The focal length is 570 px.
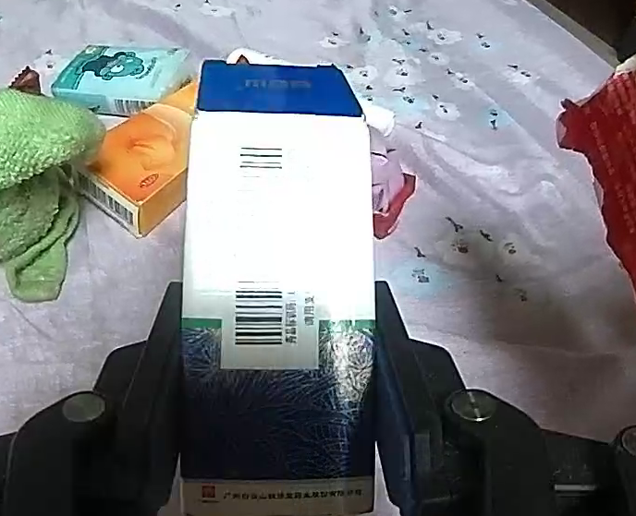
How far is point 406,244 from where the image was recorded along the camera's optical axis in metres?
0.254

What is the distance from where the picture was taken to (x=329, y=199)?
0.344ft

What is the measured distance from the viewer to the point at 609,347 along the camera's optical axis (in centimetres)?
22.0

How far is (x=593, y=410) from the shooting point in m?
0.200

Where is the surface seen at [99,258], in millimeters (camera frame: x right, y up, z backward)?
(-94, -3, -235)

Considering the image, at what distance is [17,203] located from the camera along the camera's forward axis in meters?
0.196

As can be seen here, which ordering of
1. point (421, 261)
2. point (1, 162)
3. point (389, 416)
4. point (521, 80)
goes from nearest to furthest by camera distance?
point (389, 416) < point (1, 162) < point (421, 261) < point (521, 80)

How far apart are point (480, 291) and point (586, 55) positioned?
265 millimetres

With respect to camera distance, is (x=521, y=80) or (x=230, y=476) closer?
(x=230, y=476)

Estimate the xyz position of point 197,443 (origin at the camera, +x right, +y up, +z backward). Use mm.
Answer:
(-21, -34, -96)

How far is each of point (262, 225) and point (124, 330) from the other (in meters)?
0.134

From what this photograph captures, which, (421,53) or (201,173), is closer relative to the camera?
(201,173)

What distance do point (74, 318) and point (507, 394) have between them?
0.170m

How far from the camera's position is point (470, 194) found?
0.911 feet

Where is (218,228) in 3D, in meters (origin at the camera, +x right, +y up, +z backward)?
(-0.018, 0.005, -0.101)

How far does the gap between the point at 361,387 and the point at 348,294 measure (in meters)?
0.017

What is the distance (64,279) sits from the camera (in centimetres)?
22.5

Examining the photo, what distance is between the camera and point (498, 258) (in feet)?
0.824

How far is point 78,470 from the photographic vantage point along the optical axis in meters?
0.070

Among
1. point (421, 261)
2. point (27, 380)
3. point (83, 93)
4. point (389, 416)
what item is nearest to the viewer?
point (389, 416)

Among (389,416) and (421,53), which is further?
(421,53)

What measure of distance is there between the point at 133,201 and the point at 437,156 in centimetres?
15.9

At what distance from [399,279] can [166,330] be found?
0.154m
